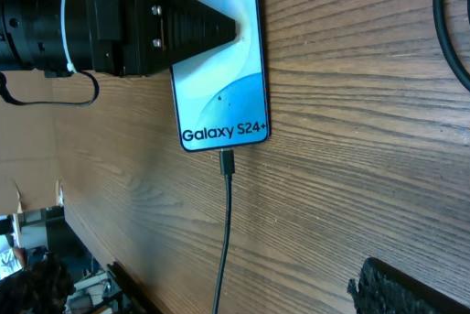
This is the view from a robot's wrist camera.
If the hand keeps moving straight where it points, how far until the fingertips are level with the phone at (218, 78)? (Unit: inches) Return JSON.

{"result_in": 7.1}

